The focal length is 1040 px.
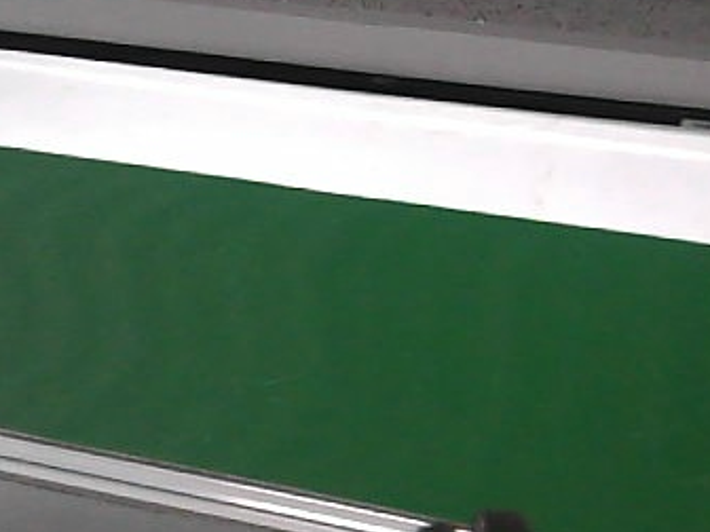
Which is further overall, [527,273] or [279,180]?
[279,180]

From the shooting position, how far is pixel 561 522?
307 millimetres

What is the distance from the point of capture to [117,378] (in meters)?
0.373

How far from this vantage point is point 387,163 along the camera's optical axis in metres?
0.579

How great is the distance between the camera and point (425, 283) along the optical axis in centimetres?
39.4

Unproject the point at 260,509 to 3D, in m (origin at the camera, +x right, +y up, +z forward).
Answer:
(-0.030, -0.078, 0.336)

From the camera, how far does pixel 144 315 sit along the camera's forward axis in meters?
0.397

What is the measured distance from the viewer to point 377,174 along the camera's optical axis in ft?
1.883

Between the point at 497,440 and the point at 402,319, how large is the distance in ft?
0.218

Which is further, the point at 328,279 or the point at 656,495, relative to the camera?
the point at 328,279

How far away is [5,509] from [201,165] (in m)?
0.239

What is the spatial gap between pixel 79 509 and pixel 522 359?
178 millimetres

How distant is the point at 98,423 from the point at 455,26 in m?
0.322

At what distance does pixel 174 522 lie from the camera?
385mm

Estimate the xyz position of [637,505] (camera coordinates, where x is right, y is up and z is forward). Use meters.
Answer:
(0.086, -0.073, 0.307)

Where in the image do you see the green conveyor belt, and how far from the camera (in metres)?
(427, 343), 0.370 metres

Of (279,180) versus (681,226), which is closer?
(681,226)

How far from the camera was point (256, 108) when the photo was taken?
2.077ft
